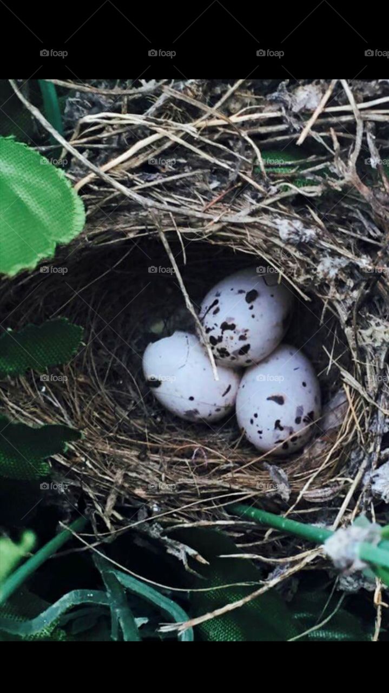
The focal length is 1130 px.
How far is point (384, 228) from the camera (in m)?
0.179
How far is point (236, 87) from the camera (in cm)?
18.1
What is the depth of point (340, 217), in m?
0.184
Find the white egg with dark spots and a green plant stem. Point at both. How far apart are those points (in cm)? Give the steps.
White egg with dark spots: pixel (279, 401), depth ≈ 19.1 cm
Green plant stem: pixel (282, 524), depth ≈ 17.6 cm
Gap across the image ≈ 1.8 cm
Depth gap = 19.1 - 17.6 = 1.5 cm
Total distance = √(gap across the image² + depth gap²) = √(1.8² + 1.5²) = 2.3 cm
